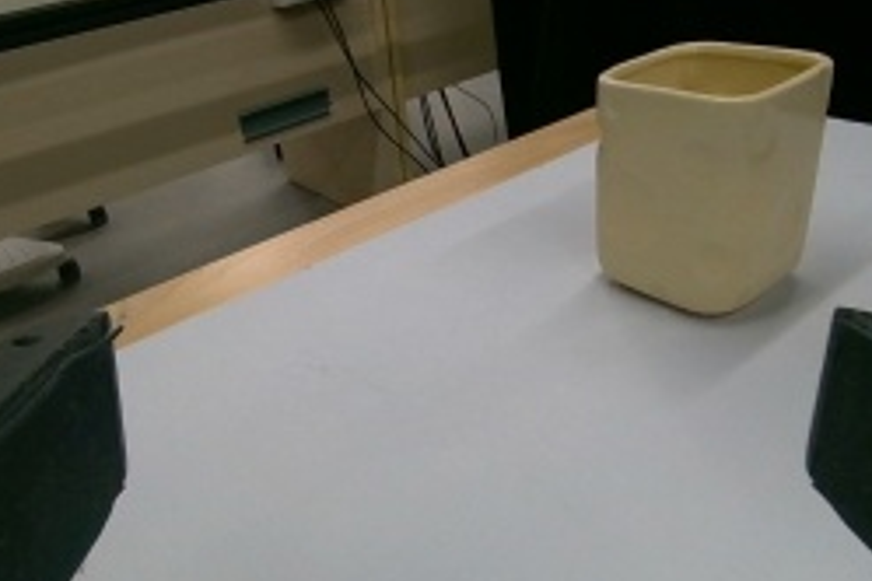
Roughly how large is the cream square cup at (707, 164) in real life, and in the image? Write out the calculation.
Real size ≈ 13.5 cm
Opposite edges: (695, 313), (718, 44)
Size in pixels = √((718 - 695)² + (313 - 44)²) = 270 px
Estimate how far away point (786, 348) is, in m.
0.34
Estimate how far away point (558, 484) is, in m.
0.29
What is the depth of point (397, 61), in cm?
164.7
